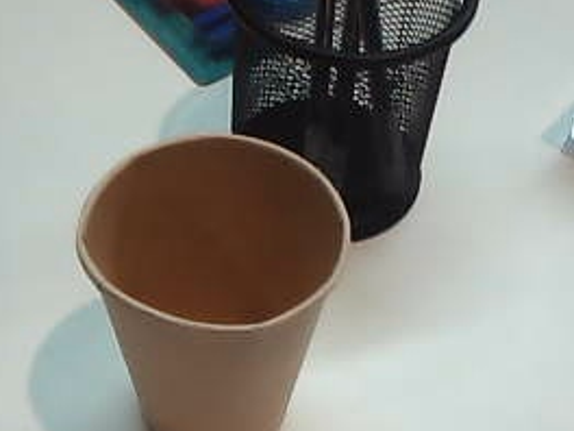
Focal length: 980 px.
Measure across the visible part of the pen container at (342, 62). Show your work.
Physical size ≈ 7.4 cm
Opposite edges: (242, 30), (437, 92)
Apparent size = √((437 − 242)² + (92 − 30)²) = 205 px
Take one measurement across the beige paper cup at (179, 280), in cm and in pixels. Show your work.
Physical size ≈ 7.0 cm
Opposite edges: (78, 241), (311, 331)
Apparent size = √((311 − 78)² + (331 − 241)²) = 250 px
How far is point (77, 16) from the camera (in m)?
0.48
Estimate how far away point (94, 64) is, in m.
0.46
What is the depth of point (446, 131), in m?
0.44
